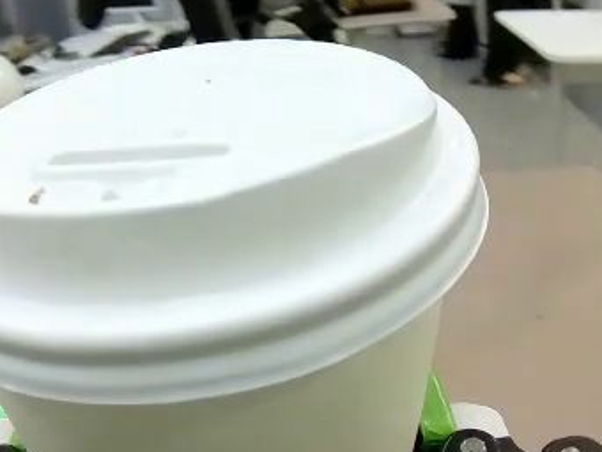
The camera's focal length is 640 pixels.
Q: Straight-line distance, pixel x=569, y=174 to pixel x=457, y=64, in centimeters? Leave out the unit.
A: 450.3
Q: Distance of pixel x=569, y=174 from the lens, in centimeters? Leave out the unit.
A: 80.0
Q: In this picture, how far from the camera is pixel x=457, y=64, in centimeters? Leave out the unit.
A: 503.4
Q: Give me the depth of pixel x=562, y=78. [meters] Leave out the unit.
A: 1.388
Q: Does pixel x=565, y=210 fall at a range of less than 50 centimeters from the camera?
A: No.
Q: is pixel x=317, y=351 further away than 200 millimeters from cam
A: No.
